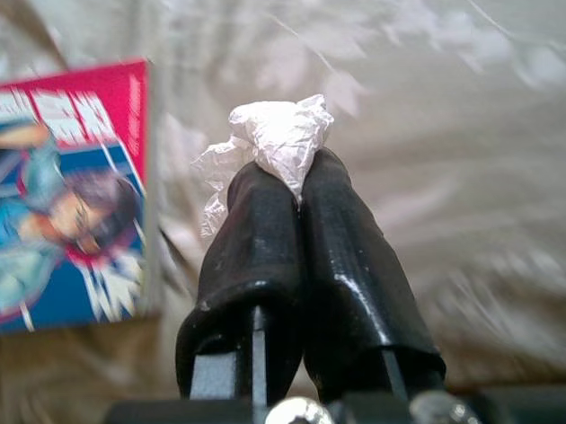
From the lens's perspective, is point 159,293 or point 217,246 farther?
point 159,293

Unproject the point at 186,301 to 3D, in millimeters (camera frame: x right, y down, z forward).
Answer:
(-50, 46, 185)

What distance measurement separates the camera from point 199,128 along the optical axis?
206mm

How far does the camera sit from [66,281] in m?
0.18

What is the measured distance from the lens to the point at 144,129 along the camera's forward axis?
0.20m

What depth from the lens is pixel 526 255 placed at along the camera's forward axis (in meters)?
0.18

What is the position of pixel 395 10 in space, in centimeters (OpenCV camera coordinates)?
(6.7, -12.0, 21.1)

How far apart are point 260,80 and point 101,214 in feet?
0.38

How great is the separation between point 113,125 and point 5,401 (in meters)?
0.16

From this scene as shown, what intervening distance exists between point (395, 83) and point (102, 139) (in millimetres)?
165

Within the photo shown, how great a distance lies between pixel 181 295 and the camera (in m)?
0.18

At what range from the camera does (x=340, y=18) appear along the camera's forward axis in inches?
8.40

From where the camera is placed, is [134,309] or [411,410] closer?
[411,410]

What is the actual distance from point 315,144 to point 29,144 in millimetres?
191

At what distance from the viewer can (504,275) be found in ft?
0.59

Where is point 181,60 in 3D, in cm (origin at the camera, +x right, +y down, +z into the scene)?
(-6.2, -9.2, 21.7)

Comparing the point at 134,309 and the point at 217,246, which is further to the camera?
the point at 134,309

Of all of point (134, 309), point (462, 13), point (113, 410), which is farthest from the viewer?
point (462, 13)

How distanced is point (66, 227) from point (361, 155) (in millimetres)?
158

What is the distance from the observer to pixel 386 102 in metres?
0.20

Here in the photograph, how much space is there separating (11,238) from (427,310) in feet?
0.71

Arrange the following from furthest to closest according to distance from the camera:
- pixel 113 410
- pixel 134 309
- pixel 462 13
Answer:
pixel 462 13 > pixel 134 309 > pixel 113 410

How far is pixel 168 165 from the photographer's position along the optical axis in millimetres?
200
